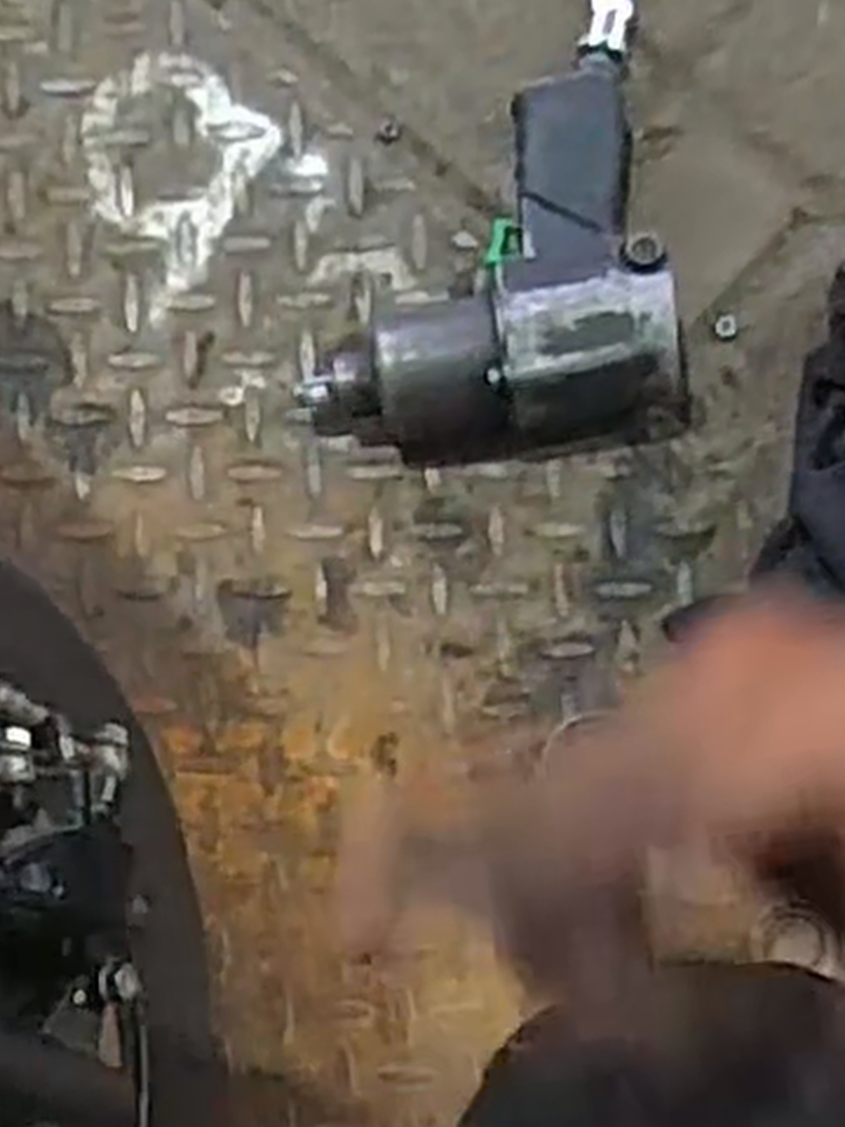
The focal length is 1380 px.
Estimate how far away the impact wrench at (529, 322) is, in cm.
67.8
